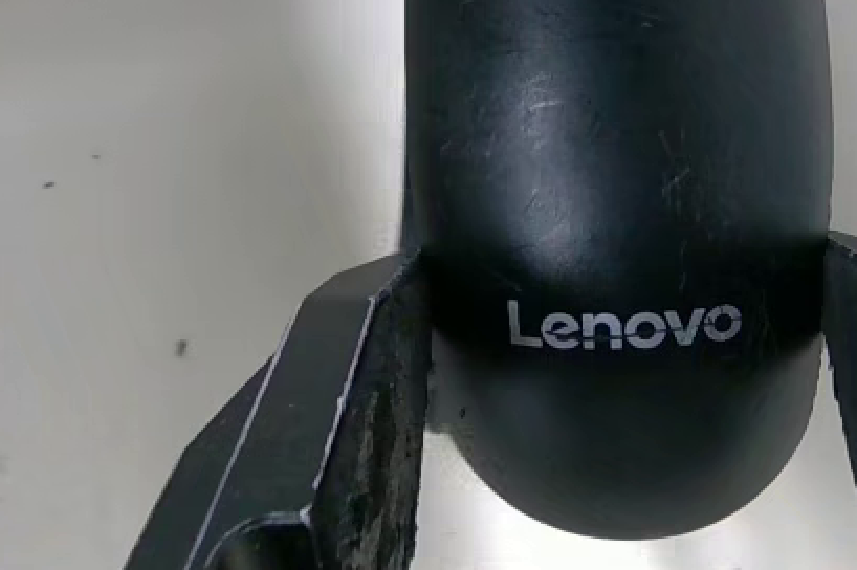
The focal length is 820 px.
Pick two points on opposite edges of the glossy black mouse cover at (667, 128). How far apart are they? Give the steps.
True size ≈ 5.1 cm
Edges: (407, 128), (830, 128)
Apparent size = 830 - 407 = 423 px
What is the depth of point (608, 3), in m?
0.091
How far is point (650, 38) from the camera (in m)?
0.091
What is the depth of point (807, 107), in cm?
9.7
